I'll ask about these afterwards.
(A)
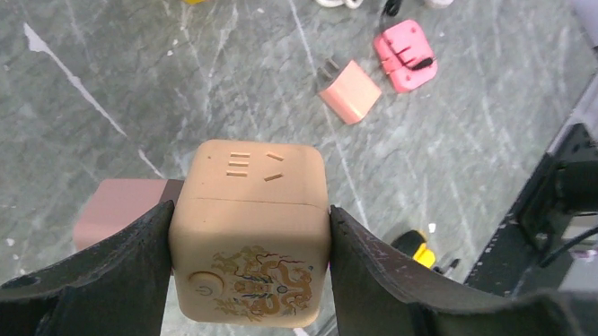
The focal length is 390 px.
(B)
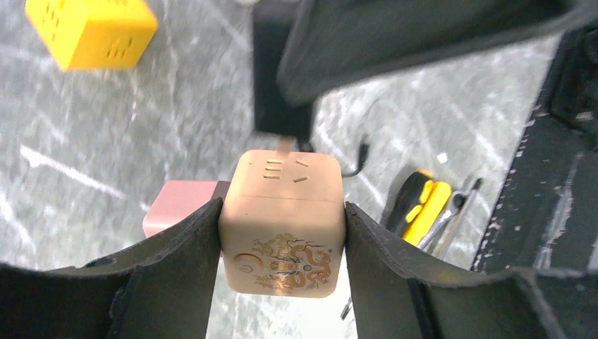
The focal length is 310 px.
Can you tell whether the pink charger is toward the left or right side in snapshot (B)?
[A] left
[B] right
A
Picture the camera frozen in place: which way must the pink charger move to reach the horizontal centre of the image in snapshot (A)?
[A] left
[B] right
A
